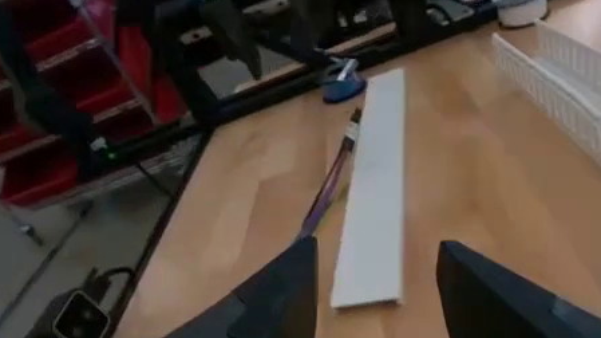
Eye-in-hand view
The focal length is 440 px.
Operator: Looking at this photo, is the spot at pixel column 352, row 290 farther from the camera than the spot at pixel column 327, row 250?
(A) Yes (B) No
Robot: (B)
Operator: Can you estimate how far the spot at pixel column 327, row 250 is from the spot at pixel column 78, row 87?
(A) 364.7 cm (B) 143.5 cm (C) 228.8 cm
Robot: (C)
Operator: the depth at the spot at pixel column 391, row 330?
(A) 27.3 cm (B) 51.1 cm
Robot: (A)
Operator: what depth is the spot at pixel column 99, row 235 at
(A) 486.6 cm (B) 239.6 cm
Robot: (B)
Operator: Is it more than 100 cm from the camera to the spot at pixel column 382, row 130?
(A) Yes (B) No
Robot: (B)
Operator: Find the distance between the spot at pixel column 422, row 297 and the camera.
(A) 13.3 cm (B) 60.4 cm (C) 6.2 cm (D) 28.3 cm
Robot: (D)
